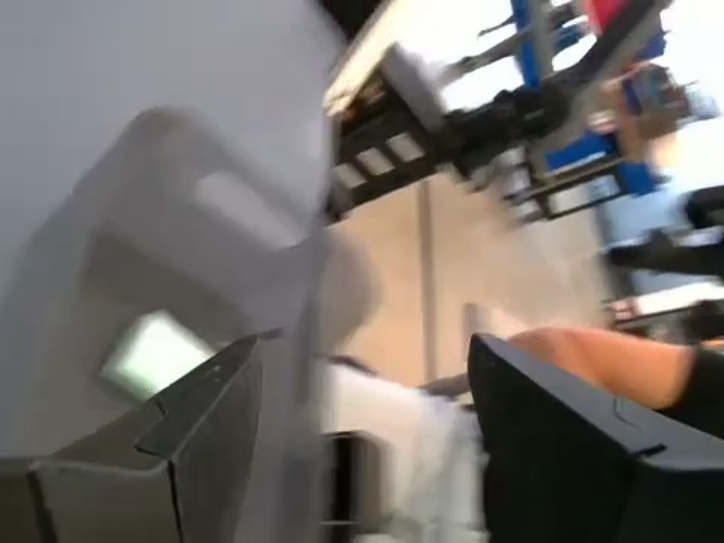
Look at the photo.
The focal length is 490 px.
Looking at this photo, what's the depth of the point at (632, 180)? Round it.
126 inches
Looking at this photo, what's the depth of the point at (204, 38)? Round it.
12 inches
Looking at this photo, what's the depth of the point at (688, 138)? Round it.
120 inches
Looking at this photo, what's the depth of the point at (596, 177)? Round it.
127 inches
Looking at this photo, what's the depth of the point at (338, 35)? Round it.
18 inches
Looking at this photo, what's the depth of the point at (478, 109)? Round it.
23 inches
